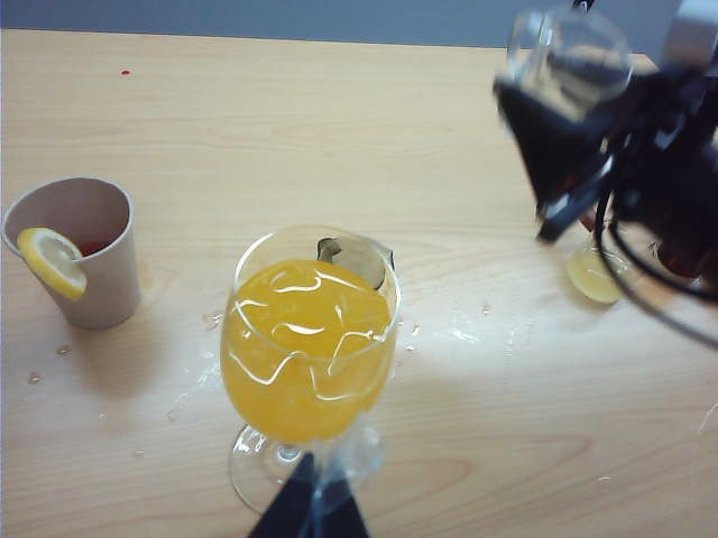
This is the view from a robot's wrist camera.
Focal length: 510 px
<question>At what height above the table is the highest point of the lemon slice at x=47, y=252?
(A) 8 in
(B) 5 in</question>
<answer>B</answer>
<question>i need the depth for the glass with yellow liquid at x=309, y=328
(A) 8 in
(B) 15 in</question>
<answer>A</answer>
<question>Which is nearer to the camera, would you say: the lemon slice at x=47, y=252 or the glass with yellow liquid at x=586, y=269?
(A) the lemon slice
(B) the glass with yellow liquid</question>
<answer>A</answer>
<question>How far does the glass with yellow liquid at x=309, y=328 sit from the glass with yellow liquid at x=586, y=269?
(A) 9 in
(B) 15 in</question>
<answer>B</answer>
